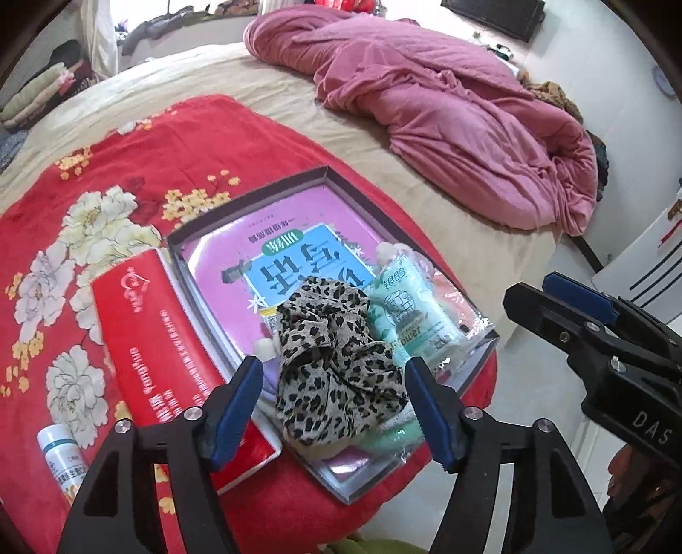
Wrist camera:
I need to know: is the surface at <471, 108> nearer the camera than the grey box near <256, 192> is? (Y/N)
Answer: N.
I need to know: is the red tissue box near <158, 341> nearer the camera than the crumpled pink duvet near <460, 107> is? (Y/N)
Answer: Y.
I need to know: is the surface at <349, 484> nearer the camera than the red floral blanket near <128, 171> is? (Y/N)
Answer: Y.
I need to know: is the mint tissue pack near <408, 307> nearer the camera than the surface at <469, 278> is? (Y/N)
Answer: Y.
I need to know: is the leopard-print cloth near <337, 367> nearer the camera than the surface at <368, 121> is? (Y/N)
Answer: Y.
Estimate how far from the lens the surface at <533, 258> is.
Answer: It's roughly 40.4 centimeters from the lens.
